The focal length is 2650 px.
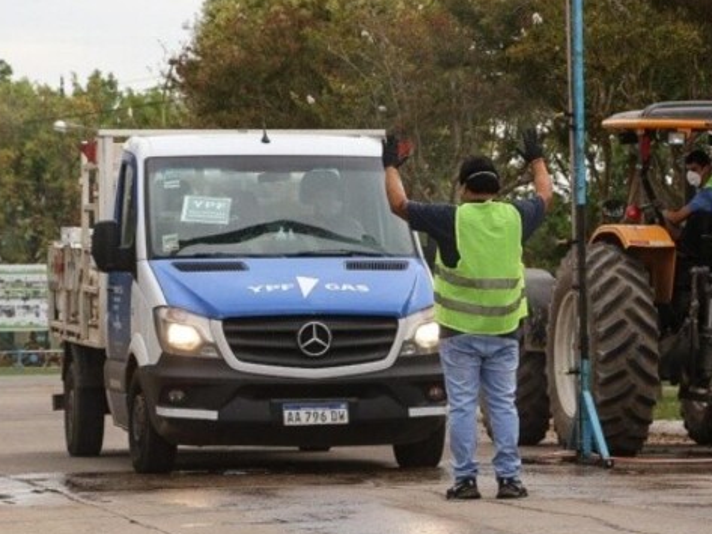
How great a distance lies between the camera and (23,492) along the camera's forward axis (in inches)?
640

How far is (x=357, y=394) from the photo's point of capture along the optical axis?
17294 millimetres

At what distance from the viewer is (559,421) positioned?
19309mm

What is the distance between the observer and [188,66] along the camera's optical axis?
5883 centimetres

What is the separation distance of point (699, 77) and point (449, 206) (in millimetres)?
24472

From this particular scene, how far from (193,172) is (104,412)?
10.6ft

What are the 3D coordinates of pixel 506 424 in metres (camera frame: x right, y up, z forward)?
(0.85, -0.89, 14.99)

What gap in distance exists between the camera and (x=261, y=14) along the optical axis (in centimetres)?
6306

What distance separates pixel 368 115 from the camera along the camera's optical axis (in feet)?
178

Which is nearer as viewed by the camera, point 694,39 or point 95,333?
point 95,333

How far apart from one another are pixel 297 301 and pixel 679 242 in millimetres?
3154

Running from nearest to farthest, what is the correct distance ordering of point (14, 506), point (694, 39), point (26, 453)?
point (14, 506) → point (26, 453) → point (694, 39)

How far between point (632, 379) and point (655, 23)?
19622mm

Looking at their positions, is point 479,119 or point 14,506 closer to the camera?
point 14,506

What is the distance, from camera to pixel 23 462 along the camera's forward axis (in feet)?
66.8

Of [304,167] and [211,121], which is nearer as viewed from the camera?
[304,167]

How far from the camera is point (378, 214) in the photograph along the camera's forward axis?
1853 centimetres

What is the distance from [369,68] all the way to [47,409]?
74.0 ft

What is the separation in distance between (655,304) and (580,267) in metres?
1.18

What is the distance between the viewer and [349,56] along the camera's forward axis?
55.5 m

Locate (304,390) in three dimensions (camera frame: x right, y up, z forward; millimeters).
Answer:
(-331, -799, 17154)

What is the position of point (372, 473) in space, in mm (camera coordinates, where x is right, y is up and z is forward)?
(112, -1390, 17879)

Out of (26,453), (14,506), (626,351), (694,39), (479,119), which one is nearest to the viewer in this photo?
(14,506)
